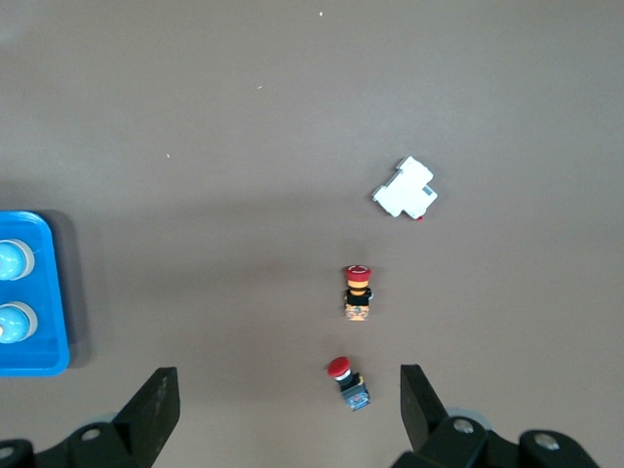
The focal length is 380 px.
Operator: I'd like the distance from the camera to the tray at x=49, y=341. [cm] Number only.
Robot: 61.3
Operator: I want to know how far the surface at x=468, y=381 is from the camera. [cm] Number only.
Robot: 59.9
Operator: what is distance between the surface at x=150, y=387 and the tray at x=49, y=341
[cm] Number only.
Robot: 62.5
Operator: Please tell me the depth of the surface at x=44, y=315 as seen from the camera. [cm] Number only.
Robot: 60.6
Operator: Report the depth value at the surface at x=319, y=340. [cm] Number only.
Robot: 59.7
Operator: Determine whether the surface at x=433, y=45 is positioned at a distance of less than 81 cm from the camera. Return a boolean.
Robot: True
